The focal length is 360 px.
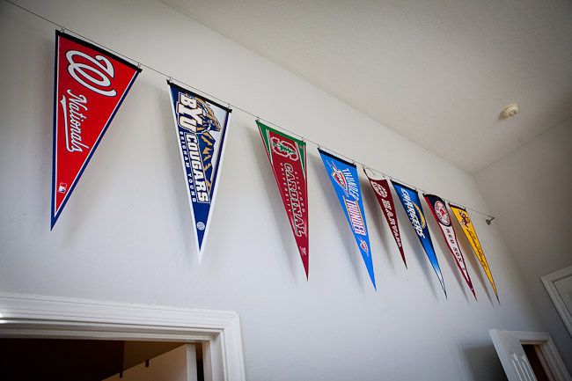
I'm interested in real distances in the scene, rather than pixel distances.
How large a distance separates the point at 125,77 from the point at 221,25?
1.15 meters

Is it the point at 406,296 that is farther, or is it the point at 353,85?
the point at 353,85

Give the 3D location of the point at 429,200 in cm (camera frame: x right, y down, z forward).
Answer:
(118, 8, 301)

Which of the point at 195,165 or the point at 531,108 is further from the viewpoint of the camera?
the point at 531,108

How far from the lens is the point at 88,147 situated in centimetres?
130

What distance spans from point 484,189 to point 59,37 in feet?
14.4

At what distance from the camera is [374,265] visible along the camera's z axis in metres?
2.25

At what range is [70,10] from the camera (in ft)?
5.80

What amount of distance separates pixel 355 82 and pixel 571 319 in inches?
114

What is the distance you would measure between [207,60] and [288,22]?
0.67 meters

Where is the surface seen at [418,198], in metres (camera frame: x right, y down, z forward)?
(1.06, 0.06, 2.92)

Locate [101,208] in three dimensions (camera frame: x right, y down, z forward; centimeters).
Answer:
(-69, 7, 137)

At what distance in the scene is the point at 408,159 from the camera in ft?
11.4

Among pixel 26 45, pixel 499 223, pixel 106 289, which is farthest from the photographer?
pixel 499 223

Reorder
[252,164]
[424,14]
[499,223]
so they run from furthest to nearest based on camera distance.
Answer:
[499,223]
[424,14]
[252,164]

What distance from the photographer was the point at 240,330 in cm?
146

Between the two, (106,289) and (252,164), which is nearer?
(106,289)

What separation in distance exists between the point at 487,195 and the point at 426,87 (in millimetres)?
1834

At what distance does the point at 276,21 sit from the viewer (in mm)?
2543

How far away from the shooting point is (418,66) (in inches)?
118

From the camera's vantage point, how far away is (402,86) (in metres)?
3.17

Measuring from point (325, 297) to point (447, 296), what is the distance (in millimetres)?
1259

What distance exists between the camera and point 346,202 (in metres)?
2.20
